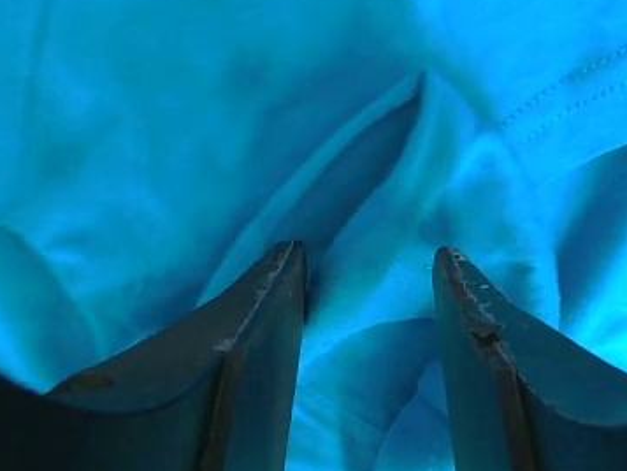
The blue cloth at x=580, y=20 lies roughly 7.1 centimetres from the fingertips.
